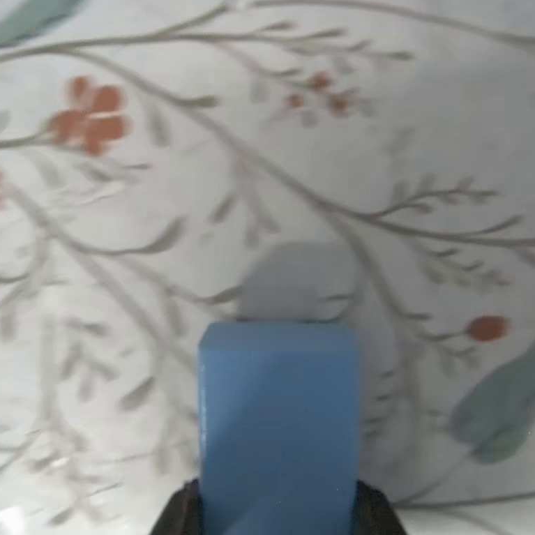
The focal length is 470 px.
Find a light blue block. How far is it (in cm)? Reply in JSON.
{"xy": [277, 370], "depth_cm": 8.4}
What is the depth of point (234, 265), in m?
0.103
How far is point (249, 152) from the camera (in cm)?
9.9
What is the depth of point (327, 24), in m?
0.095
